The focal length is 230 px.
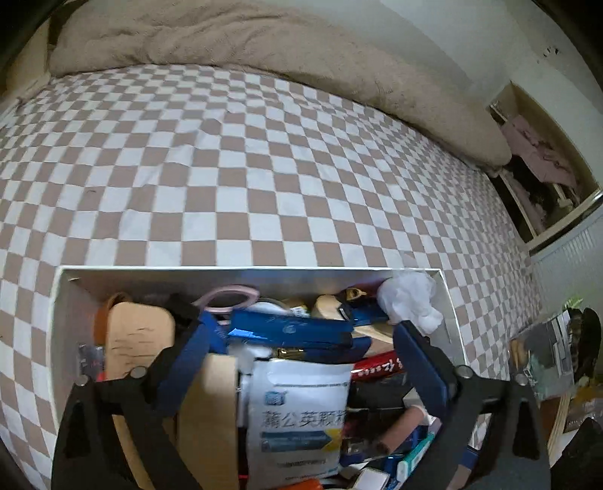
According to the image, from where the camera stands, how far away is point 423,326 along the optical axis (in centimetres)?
17.6

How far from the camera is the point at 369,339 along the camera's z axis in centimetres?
16.7

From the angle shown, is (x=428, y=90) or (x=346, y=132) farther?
(x=428, y=90)

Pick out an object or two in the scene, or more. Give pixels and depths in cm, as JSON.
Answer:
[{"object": "shiny blue bar", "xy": [294, 330], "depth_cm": 13.8}]

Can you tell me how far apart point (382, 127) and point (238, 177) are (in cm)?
50.5

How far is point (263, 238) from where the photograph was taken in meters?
0.27

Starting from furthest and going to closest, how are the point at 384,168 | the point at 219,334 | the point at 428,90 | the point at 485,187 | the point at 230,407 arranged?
1. the point at 485,187
2. the point at 428,90
3. the point at 384,168
4. the point at 219,334
5. the point at 230,407

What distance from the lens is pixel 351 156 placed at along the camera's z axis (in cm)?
41.8

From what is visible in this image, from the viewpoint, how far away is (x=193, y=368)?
86 mm

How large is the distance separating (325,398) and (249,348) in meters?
0.06

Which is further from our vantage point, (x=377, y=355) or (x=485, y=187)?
(x=485, y=187)

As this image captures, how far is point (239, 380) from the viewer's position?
11.7 centimetres

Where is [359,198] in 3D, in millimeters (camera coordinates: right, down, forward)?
(101, -99, 367)

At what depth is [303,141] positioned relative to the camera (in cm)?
37.9

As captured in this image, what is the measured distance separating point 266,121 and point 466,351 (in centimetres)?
55.8

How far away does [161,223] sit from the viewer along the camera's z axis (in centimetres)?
22.4

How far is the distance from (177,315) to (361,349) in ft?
0.43

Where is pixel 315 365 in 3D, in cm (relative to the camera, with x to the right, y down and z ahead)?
(1.0, 6.4, 12.8)
